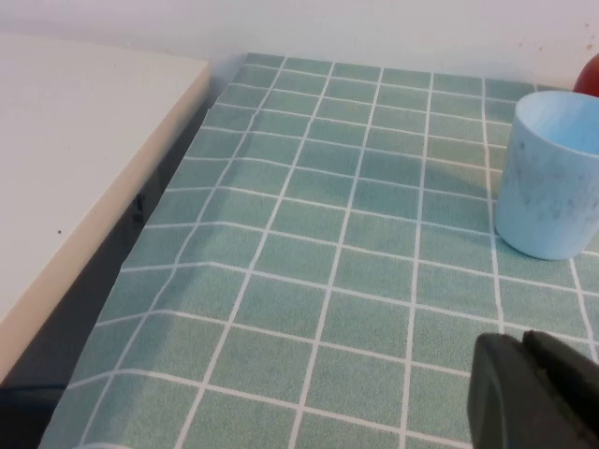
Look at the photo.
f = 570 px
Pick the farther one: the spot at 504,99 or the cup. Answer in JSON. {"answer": "spot at 504,99"}
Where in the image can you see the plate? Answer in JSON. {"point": null}
